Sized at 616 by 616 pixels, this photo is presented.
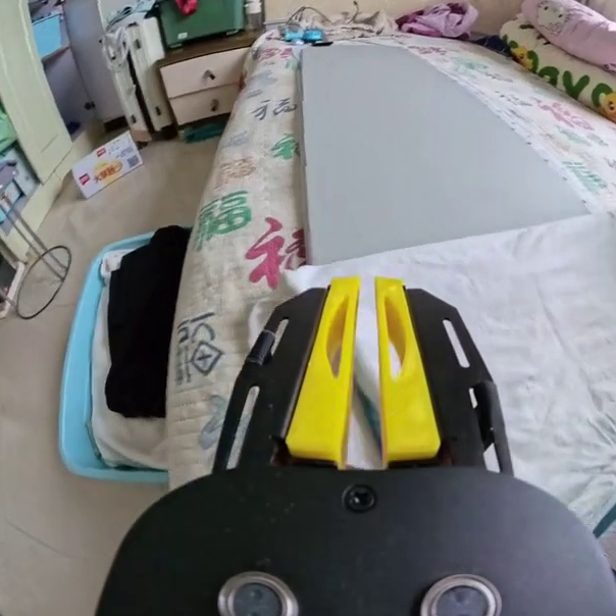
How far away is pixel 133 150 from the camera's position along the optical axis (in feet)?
4.128

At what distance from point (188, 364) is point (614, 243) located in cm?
57.6

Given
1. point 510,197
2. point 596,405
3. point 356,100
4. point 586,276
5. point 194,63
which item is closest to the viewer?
point 596,405

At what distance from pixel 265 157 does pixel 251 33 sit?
1368 millimetres

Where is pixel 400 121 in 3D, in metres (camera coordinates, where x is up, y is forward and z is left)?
(0.345, 0.436, -0.160)

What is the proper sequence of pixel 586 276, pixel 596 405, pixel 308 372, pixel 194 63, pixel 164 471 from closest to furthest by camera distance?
pixel 308 372, pixel 596 405, pixel 586 276, pixel 164 471, pixel 194 63

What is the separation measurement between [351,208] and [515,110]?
61.6cm

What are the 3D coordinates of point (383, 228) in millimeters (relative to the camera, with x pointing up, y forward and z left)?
(87, 300, -83)

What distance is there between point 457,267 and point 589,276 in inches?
7.25

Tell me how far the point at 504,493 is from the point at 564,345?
0.256 meters

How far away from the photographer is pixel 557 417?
173 millimetres

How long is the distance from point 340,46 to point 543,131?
903mm

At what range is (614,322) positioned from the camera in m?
0.193

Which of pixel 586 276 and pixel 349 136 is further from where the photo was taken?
pixel 349 136

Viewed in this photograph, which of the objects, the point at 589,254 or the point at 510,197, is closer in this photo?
the point at 589,254

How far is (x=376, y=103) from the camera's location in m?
0.487

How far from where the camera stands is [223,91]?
1.180 meters

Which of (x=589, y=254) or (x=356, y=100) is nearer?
(x=589, y=254)

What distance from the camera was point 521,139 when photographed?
15.50 inches

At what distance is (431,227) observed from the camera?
0.959ft

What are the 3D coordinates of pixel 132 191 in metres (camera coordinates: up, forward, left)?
(0.556, 1.269, 0.936)

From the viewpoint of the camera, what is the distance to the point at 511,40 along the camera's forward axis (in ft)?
2.560

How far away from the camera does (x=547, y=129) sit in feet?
1.402
